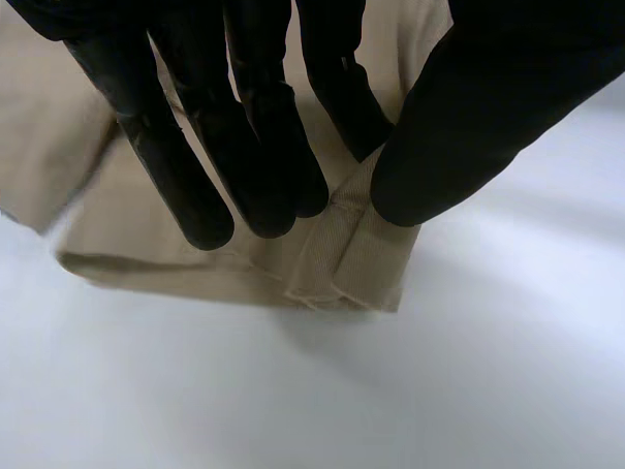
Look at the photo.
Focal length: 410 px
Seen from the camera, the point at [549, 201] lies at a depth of 273 mm.
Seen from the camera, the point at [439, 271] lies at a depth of 267 mm.
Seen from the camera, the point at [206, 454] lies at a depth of 246 mm.
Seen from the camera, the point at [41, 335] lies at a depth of 292 mm.
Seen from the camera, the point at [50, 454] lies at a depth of 259 mm.
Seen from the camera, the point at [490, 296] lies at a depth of 256 mm.
